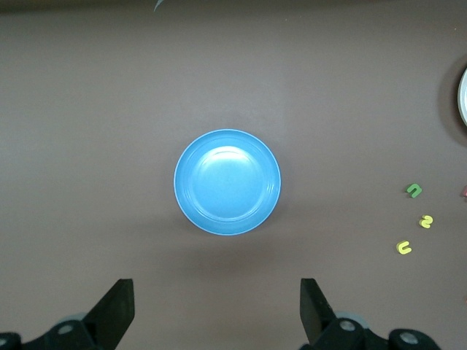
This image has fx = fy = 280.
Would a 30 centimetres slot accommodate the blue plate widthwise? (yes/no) yes
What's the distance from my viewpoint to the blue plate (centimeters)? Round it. 54 centimetres
